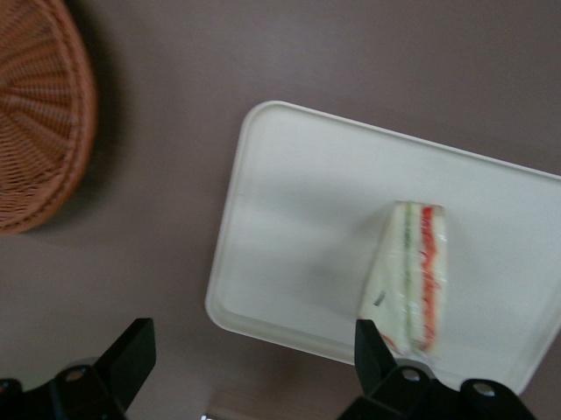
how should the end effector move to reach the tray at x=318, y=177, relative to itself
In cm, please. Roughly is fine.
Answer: Right: 5 centimeters, up: 6 centimeters and forward: 20 centimeters
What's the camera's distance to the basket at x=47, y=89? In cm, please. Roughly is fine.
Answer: Approximately 34 centimeters
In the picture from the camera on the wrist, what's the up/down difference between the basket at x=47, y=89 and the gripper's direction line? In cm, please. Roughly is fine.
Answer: Up: 15 centimeters
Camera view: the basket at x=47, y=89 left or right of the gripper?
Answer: Left
